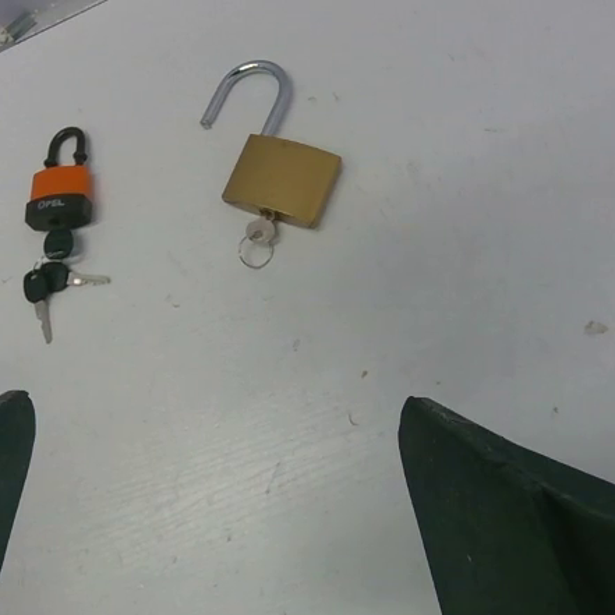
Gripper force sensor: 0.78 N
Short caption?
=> Two padlocks with keys
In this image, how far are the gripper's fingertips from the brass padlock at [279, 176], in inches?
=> 10.9
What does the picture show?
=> A brass padlock with its shackle open and a smaller orange and black padlock, both with keys, lie on a pale, marked surface, with dark green gripper fingers at the edges.
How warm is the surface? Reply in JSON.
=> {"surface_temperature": null, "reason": "can't tell from a photo"}
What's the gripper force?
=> 0.78 N
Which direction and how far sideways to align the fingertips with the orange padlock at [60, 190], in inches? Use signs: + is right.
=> -4.5
